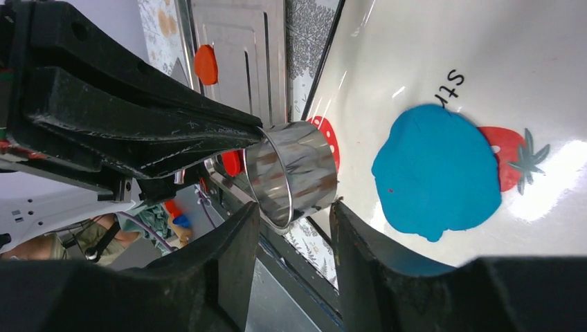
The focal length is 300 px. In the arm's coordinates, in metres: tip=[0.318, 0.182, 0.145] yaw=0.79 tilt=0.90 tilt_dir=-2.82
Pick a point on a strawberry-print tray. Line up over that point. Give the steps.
Strawberry-print tray: at (484, 59)
Where the gripper would land: (430, 134)
Error right in the image ≈ 0.023 m
Error up in the image ≈ 0.058 m
Image right, in the arm's axes = (cos(yaw), sin(yaw)) = (cos(0.79), sin(0.79)) = (0.704, 0.710)
Image up, in the arm's axes = (-sin(yaw), cos(yaw)) = (-0.710, 0.704)
Move = error right × image right + error up × image up = 0.023 × (0.704, 0.710) + 0.058 × (-0.710, 0.704) = (-0.025, 0.057) m
New position = tip + move = (0.318, 0.182) + (-0.025, 0.057) = (0.293, 0.239) m
Distance to move = √((-0.025)² + 0.057²) = 0.062 m
Already lined up (within 0.02 m)? 0.062 ≥ 0.02, so no
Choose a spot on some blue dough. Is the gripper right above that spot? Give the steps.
Blue dough: at (435, 164)
Where the gripper would land: (430, 134)
Error right in the image ≈ 0.009 m
Error up in the image ≈ -0.022 m
Image right, in the arm's axes = (cos(yaw), sin(yaw)) = (cos(0.79), sin(0.79)) = (0.704, 0.710)
Image up, in the arm's axes = (-sin(yaw), cos(yaw)) = (-0.710, 0.704)
Move = error right × image right + error up × image up = 0.009 × (0.704, 0.710) + (-0.022) × (-0.710, 0.704) = (0.022, -0.009) m
New position = tip + move = (0.318, 0.182) + (0.022, -0.009) = (0.340, 0.173) m
Distance to move = √(0.022² + (-0.009)²) = 0.024 m
Lined up (within 0.02 m)? 0.024 ≥ 0.02, so no
